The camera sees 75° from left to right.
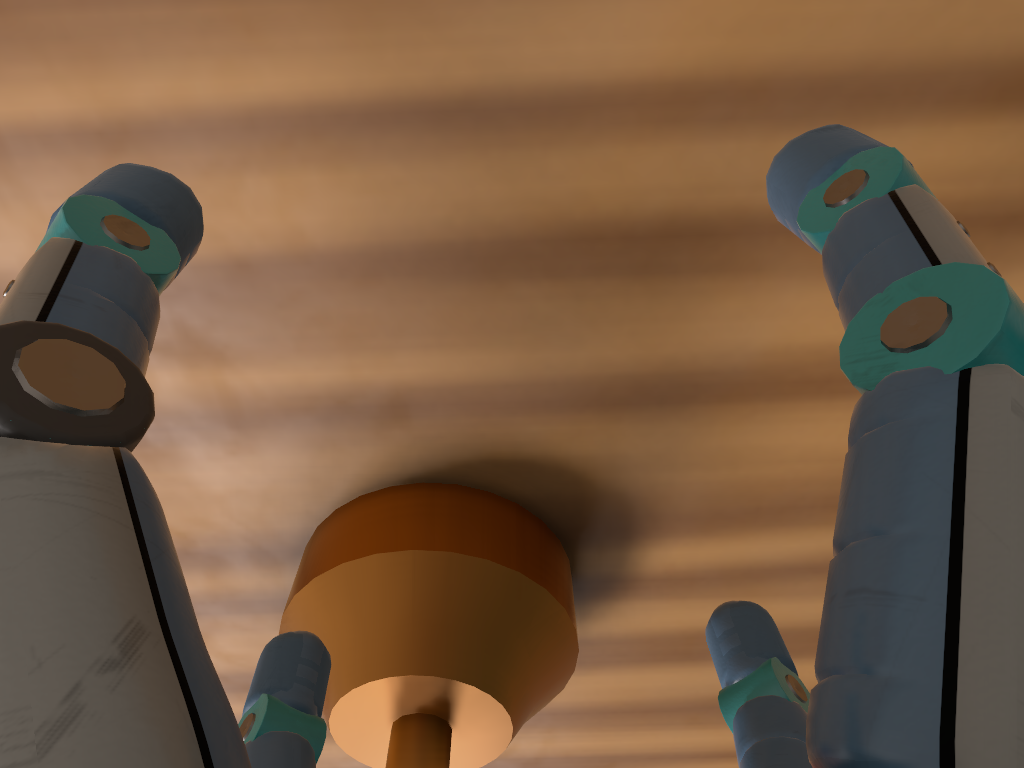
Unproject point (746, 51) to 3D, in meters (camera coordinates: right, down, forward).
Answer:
(0.057, -0.081, 0.163)

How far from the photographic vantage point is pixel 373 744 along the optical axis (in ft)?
0.730

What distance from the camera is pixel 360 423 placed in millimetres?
224

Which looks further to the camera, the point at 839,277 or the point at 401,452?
the point at 401,452

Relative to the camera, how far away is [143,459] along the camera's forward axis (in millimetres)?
232

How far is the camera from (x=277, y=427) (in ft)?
0.738

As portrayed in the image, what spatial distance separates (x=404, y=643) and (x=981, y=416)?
18.6 cm

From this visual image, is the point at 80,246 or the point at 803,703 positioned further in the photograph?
the point at 803,703

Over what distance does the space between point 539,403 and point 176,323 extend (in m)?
0.116

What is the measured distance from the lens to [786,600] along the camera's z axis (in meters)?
0.275

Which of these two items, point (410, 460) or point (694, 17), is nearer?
point (694, 17)

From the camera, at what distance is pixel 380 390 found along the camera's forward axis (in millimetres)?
217

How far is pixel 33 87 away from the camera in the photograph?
16.7cm

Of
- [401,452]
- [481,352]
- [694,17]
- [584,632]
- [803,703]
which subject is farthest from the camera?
[584,632]

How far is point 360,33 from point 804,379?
16.5 cm

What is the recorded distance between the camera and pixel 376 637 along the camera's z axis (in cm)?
20.8

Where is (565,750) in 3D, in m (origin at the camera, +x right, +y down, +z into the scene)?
(0.027, 0.185, 0.337)

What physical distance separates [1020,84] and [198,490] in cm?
27.6

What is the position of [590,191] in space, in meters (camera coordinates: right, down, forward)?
(0.021, -0.053, 0.182)

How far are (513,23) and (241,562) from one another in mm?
215

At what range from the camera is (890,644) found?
0.045 m

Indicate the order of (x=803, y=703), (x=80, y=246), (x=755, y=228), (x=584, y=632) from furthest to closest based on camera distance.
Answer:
(x=584, y=632), (x=755, y=228), (x=803, y=703), (x=80, y=246)
